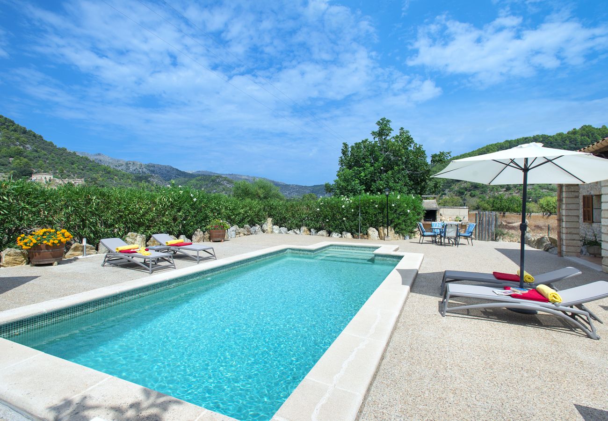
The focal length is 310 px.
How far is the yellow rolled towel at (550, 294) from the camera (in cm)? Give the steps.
Edge pixels: (539, 284), (560, 303)
Physical size ≈ 36.0 cm
Apparent size = √((560 − 539)² + (303 − 284)²) = 28 px
Depth = focal length × physical size ÷ apparent size = 310 × 36.0 ÷ 28 = 398.6 cm
